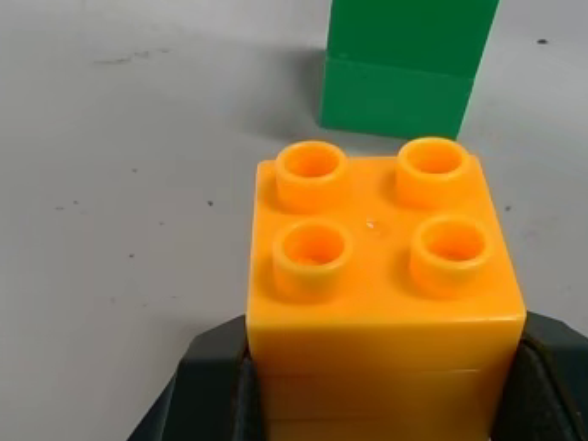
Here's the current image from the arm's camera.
Prompt: What depth does the camera see the surface at (178, 324) at? Use a full sentence.
Response: Looking through the camera, the surface at (178, 324) is about 11.9 centimeters away.

Prompt: Now determine: the surface at (472, 334) or the surface at (183, 186), which is farther from the camera? Use a full sentence.
Response: When the surface at (472, 334) and the surface at (183, 186) are compared by camera distance, the farther is the surface at (183, 186).

Prompt: The surface at (478, 48): more than 10 centimeters from the lens or not?
Response: Yes.

Prompt: The surface at (474, 118): less than 30 centimeters from camera?
Response: Yes.

Prompt: How far from the surface at (183, 186) is the surface at (394, 334)? Use a full sentence.
Response: The distance separating the surface at (394, 334) and the surface at (183, 186) is roughly 8.0 centimeters.

Prompt: The surface at (472, 334) is how far from the surface at (178, 324)? Use a full sentence.
Response: The straight-line distance between the surface at (178, 324) and the surface at (472, 334) is 5.9 centimeters.

Prompt: What depth does the camera see the surface at (394, 334) at? Use a full sentence.
Response: The distance between the lens and the surface at (394, 334) is 7.7 centimeters.

Prompt: From where this photo was taken, how far away is the surface at (201, 353)? Use a full sentence.
Response: The surface at (201, 353) appears at a camera distance of 8.1 centimeters.

